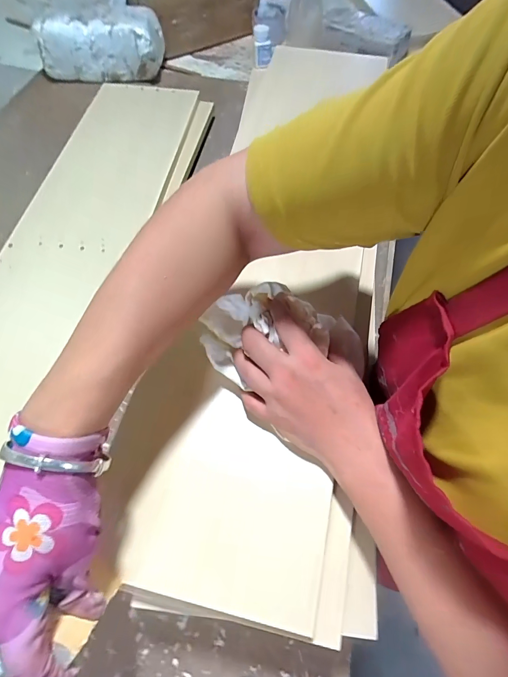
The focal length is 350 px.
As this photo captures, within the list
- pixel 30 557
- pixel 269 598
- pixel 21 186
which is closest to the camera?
pixel 30 557

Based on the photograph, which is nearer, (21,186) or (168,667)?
(168,667)

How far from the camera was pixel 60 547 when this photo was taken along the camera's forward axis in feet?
0.677

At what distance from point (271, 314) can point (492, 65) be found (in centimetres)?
21.2

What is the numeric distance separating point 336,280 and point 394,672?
1467 mm

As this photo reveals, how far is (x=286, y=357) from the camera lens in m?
0.292

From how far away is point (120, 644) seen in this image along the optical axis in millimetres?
353

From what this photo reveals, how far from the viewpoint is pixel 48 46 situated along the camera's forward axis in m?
0.768

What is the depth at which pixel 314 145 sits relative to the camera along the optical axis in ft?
0.693

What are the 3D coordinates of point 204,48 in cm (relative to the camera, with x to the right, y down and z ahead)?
(-12.6, -75.6, 90.7)

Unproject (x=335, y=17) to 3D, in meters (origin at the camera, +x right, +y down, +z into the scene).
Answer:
(0.185, -0.727, 0.776)

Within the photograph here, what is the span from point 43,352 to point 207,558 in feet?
1.116

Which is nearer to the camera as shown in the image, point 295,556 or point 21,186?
point 295,556

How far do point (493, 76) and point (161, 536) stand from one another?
0.356m

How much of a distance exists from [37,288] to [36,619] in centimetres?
41.9

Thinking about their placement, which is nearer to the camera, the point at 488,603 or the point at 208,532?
the point at 488,603

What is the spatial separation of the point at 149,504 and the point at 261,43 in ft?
3.139

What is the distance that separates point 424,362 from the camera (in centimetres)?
23.5

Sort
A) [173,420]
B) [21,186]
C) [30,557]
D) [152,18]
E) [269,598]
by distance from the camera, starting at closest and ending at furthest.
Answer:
[30,557] → [269,598] → [173,420] → [21,186] → [152,18]

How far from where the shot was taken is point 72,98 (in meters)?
0.815

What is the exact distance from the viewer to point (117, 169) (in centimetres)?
83.9

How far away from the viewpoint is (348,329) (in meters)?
0.333

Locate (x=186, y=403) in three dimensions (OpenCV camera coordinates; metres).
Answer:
(-0.065, 0.063, 0.345)
